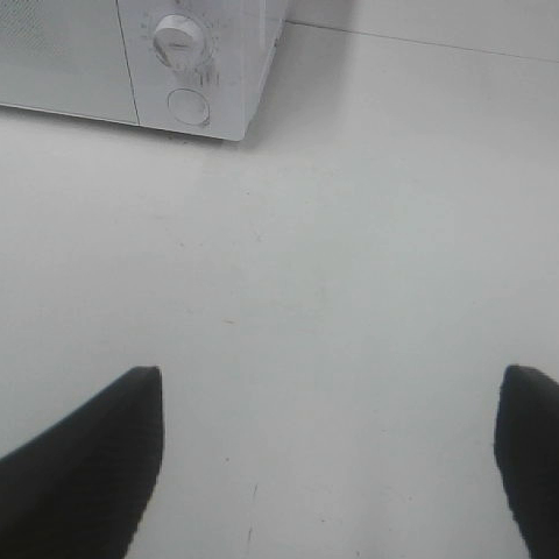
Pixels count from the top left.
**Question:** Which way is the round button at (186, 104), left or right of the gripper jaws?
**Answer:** Left.

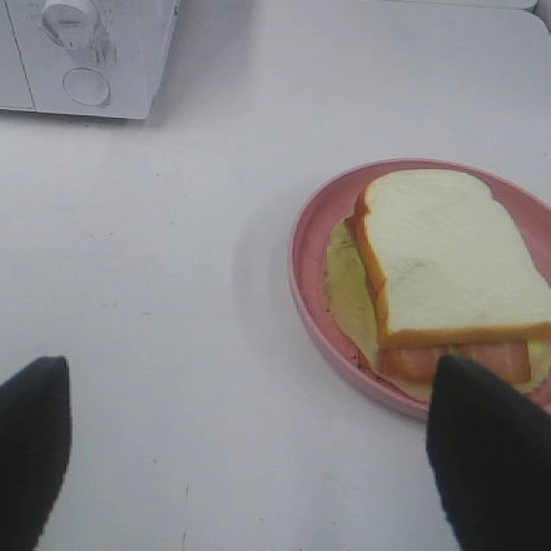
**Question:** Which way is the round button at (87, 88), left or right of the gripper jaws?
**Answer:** Left.

